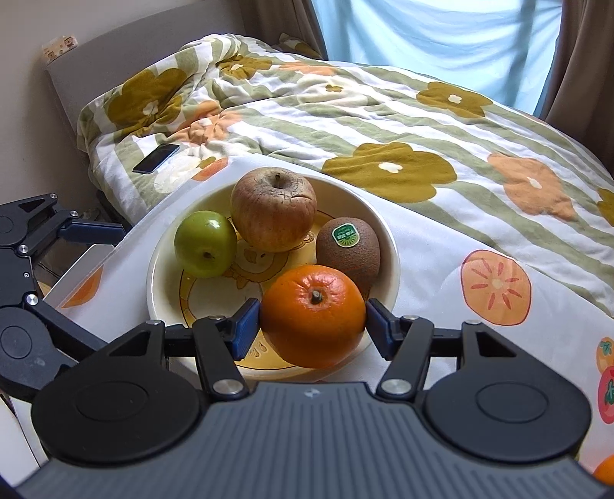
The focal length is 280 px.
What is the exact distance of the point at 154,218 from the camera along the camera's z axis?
0.942 ft

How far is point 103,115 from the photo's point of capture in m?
0.698

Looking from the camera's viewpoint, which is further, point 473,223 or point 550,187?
point 550,187

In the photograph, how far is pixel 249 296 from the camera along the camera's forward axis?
22.4cm

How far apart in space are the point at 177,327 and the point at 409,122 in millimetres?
857

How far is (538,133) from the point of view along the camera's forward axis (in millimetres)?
721

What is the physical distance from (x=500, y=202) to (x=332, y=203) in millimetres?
489

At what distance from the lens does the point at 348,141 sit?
0.724 m

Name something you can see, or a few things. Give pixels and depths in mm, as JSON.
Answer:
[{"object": "kiwi", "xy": [348, 250], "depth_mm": 205}, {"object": "orange", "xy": [313, 314], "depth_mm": 120}, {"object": "cream ceramic bowl", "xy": [388, 245], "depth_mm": 214}]

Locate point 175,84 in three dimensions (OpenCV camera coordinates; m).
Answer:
(-0.447, -0.505, 0.783)

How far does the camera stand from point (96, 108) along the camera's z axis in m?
0.679

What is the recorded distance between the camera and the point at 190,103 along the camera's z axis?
81.9cm

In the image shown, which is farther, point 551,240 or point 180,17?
point 180,17

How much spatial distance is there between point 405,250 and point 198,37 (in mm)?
1427

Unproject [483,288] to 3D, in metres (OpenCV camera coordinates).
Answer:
(0.156, 0.047, 0.221)

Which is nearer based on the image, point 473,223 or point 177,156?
point 473,223

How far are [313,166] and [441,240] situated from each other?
445 millimetres

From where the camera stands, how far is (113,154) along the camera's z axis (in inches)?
27.77
